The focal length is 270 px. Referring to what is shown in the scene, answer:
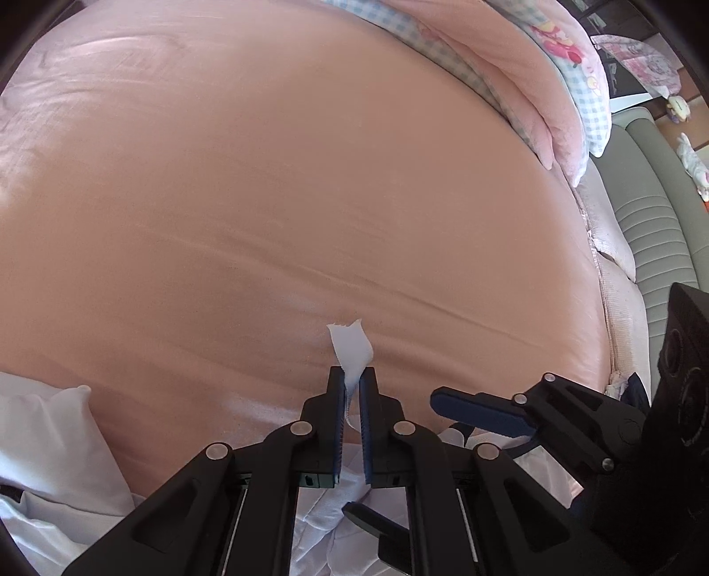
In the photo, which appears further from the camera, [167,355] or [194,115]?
[194,115]

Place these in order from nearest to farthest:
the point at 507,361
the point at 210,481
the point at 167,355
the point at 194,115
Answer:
the point at 210,481
the point at 167,355
the point at 194,115
the point at 507,361

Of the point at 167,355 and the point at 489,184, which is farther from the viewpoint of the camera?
the point at 489,184

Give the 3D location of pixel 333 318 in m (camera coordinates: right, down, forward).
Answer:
(-0.012, 0.010, 0.170)

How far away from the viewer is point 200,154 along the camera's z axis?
0.155 meters

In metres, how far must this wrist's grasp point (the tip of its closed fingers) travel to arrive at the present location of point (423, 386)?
0.080

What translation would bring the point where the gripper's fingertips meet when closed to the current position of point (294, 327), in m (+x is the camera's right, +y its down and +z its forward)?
(-0.034, -0.020, 0.028)

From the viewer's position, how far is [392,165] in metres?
0.230

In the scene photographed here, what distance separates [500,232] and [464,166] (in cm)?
9.3

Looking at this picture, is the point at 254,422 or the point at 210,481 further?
the point at 254,422

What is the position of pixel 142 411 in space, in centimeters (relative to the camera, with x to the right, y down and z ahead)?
(-11.5, 6.0, 10.8)

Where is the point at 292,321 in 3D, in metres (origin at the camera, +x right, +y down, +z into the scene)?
(-0.035, 0.011, 0.159)

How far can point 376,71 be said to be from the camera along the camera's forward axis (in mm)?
282

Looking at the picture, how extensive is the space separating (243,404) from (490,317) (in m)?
0.221

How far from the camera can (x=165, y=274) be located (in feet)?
0.431

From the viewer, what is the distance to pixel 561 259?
14.48 inches

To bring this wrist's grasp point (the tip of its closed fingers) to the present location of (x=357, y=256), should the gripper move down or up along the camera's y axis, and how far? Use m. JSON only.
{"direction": "up", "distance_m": 0.066}

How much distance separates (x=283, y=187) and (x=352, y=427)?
163 millimetres

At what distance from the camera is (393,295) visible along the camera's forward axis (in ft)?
0.634

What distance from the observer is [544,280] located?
0.313 meters

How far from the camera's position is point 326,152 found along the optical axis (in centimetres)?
20.2

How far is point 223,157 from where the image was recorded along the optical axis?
0.534 ft

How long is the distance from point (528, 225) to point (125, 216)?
1.500 feet

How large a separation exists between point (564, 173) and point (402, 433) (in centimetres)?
68.3

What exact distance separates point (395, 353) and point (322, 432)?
0.373 ft

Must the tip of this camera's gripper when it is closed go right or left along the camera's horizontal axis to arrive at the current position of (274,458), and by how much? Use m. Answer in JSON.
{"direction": "left", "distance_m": 0.020}

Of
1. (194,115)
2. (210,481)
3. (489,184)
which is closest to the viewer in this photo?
(210,481)
